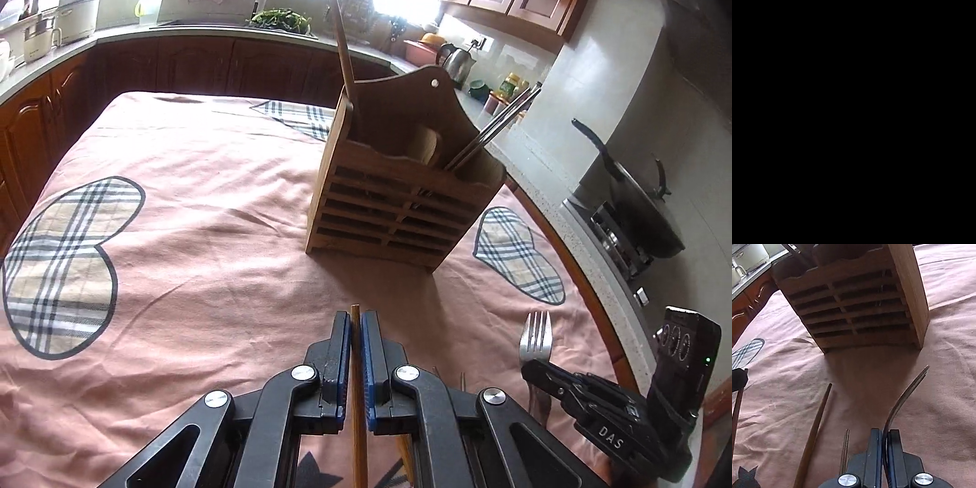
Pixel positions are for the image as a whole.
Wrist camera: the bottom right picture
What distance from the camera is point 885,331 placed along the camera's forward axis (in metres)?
0.244

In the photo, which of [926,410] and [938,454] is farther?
[926,410]

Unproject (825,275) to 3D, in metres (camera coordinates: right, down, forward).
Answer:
(-0.030, -0.090, 0.215)

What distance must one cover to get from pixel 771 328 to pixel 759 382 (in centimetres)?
18.5

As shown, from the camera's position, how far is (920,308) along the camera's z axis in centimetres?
23.6

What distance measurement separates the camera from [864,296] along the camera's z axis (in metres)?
0.218

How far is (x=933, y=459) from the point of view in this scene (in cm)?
14.7

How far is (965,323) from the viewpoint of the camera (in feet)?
0.769

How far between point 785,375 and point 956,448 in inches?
9.42

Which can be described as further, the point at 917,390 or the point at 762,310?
the point at 762,310

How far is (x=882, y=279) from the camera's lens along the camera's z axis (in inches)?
7.69

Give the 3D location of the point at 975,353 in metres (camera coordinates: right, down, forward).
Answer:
(0.117, -0.013, 0.197)

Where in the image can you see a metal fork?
(906, 392)

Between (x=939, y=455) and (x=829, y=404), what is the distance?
0.126 meters

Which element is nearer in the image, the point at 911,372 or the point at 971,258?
the point at 911,372

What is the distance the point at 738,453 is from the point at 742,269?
1.579m

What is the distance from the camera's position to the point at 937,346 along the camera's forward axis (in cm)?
22.9

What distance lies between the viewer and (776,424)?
0.246m
